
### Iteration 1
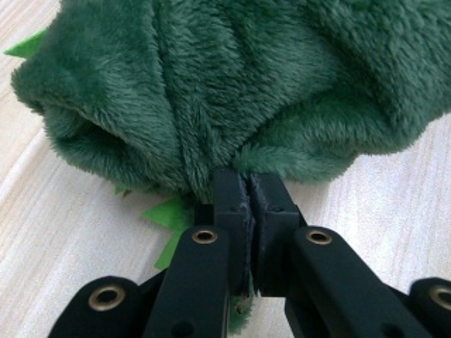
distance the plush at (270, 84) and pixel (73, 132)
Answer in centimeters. 5.6 centimetres
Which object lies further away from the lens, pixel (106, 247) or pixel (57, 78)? pixel (106, 247)
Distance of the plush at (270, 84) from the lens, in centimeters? 7.5 centimetres

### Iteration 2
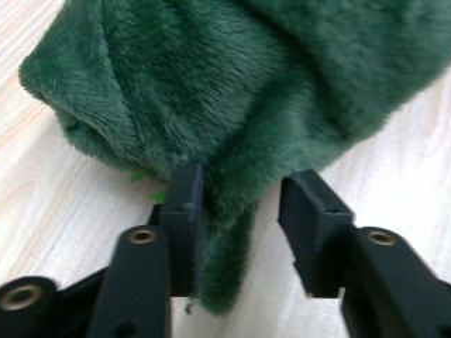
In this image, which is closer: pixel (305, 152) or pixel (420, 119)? pixel (305, 152)
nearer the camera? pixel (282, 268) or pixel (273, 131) pixel (273, 131)
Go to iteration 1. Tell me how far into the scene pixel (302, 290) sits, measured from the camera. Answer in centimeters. 6.9 centimetres
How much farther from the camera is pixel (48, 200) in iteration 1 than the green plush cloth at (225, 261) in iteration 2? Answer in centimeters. 2.3 centimetres
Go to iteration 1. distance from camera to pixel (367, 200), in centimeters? 13.8 centimetres
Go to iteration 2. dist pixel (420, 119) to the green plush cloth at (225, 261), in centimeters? 13.0 centimetres
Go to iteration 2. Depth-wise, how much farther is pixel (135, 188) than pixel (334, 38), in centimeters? 6.3 centimetres
